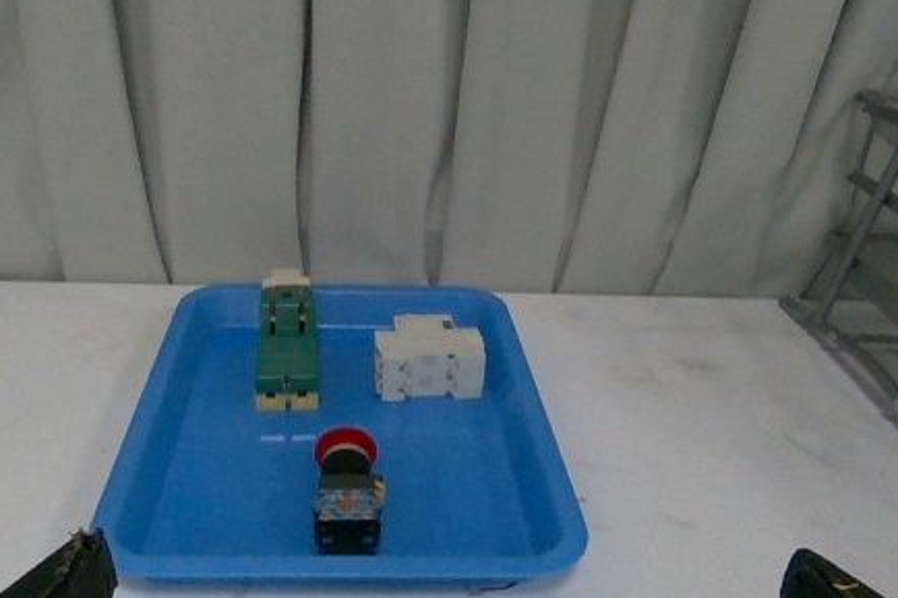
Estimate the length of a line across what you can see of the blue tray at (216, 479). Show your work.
Actual size ≈ 26.3 cm
Edge pixels: (128, 431), (552, 437)
Size in pixels = √((552 − 128)² + (437 − 431)²) = 424 px
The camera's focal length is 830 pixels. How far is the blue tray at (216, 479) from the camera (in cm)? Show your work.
Depth = focal length × actual size / size in pixels = 830 × 26.3 / 424 = 51.5 cm
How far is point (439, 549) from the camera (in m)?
0.475
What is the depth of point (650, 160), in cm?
67.1
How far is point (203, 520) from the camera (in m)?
0.491
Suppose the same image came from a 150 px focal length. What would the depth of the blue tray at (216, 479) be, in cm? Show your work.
Depth = focal length × actual size / size in pixels = 150 × 26.3 / 424 = 9.3 cm
